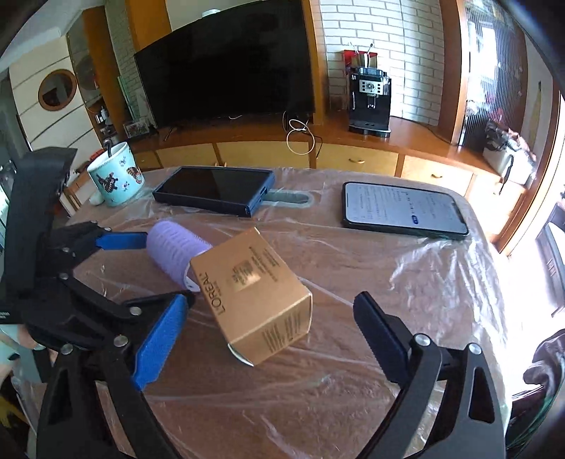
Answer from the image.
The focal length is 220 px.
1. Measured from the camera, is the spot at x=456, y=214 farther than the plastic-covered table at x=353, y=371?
yep
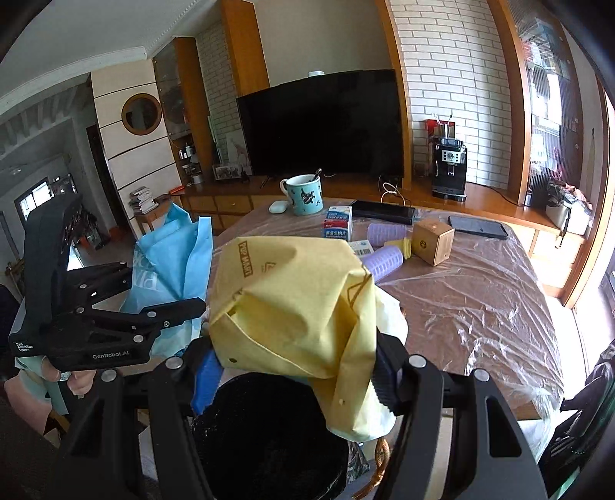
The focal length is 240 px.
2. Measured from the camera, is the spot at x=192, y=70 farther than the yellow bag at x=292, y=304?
yep
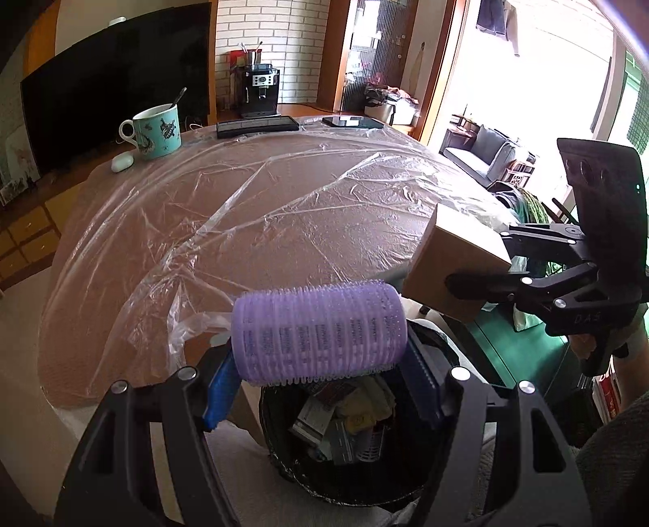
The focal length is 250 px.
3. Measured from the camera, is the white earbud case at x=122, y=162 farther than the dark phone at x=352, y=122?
nope
